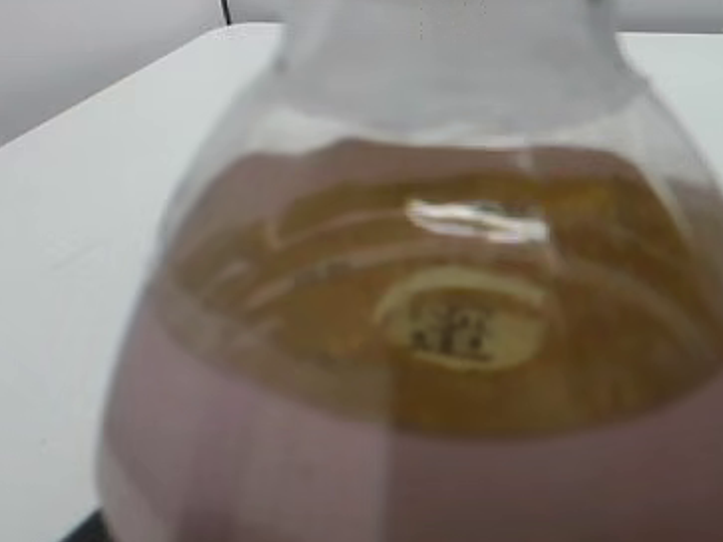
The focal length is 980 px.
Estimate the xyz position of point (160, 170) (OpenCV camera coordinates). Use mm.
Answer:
(-107, -54, 529)

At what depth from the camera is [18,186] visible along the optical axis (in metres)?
0.537

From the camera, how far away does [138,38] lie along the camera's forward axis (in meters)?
0.721

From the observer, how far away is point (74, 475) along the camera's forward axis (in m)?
0.330

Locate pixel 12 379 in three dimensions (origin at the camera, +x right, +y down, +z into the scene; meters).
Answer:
(-0.131, 0.041, 0.383)

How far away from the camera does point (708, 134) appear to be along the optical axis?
0.469m

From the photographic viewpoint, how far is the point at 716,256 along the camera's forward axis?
1.226 ft

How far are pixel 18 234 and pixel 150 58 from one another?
0.282 m

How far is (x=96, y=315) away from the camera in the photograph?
41.3cm

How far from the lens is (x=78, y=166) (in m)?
0.549

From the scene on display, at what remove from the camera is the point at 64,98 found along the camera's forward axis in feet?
2.230

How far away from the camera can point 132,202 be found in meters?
0.500

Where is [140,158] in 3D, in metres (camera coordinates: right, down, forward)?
(-0.122, -0.062, 0.548)
